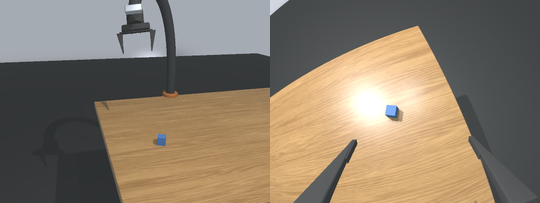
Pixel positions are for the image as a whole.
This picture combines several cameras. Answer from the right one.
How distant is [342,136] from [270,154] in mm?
488

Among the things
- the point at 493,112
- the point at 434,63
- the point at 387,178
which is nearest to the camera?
the point at 387,178

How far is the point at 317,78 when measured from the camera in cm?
61.4

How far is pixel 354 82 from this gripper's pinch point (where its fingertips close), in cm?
48.7

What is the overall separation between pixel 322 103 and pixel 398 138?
13.71 inches

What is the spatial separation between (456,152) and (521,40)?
150.4cm

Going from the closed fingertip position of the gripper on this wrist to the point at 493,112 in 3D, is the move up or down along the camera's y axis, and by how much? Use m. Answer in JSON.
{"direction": "down", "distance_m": 0.046}

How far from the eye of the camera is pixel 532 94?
97.4 cm

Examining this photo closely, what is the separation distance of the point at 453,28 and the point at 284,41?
8.557 feet

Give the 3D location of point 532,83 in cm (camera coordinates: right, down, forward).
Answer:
(111.8, -15.7, 100.1)

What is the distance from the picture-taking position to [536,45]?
3.647ft

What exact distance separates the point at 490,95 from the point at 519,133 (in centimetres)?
38.3

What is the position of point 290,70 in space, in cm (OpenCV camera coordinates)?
(-151.2, -40.4, 158.2)

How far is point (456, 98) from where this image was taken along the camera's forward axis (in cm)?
109.0

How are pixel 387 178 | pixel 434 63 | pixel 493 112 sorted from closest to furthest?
pixel 387 178, pixel 434 63, pixel 493 112

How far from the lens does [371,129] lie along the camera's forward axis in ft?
1.607

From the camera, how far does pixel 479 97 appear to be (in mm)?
1060

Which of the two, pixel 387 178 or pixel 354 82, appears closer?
pixel 387 178

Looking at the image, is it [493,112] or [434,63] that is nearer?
[434,63]

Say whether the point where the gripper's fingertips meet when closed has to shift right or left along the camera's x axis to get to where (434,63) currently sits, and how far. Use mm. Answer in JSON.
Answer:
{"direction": "right", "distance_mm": 99}

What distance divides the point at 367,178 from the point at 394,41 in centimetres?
52.7

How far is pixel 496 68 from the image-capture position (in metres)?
1.112

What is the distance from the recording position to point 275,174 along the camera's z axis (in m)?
0.493

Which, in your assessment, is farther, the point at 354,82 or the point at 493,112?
the point at 493,112

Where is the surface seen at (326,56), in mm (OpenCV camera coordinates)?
(-866, -490, 1493)

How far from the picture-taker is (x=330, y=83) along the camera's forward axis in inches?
23.17

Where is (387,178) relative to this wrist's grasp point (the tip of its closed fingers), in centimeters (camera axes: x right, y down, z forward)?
(-6.4, 20.1, 29.1)
